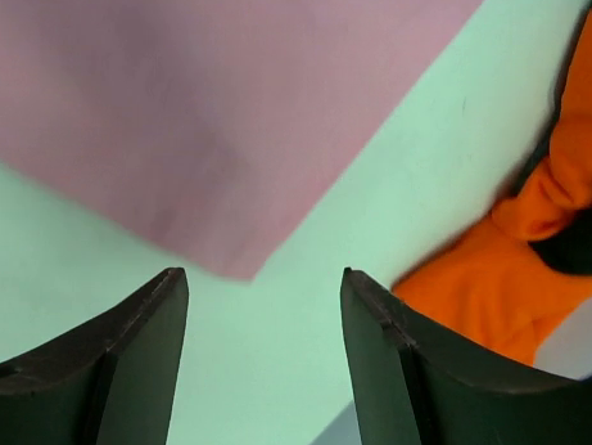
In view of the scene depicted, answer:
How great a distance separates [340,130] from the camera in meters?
0.24

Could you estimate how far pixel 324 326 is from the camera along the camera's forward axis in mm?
345

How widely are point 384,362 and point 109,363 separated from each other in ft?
0.16

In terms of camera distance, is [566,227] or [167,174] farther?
[566,227]

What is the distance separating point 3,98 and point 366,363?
0.13m

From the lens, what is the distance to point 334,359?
1.256 ft

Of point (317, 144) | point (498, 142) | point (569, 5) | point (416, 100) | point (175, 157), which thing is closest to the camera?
point (175, 157)

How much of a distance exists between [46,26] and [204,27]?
2.09 inches

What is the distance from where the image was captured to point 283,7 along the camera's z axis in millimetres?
188

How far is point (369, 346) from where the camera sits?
0.11 m

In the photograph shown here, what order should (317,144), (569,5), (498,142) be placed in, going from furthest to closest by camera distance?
(498,142), (569,5), (317,144)

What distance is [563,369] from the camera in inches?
17.19

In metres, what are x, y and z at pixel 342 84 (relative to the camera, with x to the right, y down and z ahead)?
(0.020, -0.062, 0.227)

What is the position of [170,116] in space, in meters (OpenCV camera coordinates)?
(-0.048, -0.040, 0.188)

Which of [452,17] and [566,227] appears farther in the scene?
[566,227]

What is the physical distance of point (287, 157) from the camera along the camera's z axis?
0.769ft

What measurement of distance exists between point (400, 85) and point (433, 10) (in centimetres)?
3.6

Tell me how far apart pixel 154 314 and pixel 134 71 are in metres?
0.10

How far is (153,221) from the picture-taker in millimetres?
212

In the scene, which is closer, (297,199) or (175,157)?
(175,157)

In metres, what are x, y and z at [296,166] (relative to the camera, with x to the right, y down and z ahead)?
(0.000, -0.027, 0.241)

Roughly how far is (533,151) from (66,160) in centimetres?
31.3

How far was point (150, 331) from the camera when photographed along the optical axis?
105 millimetres
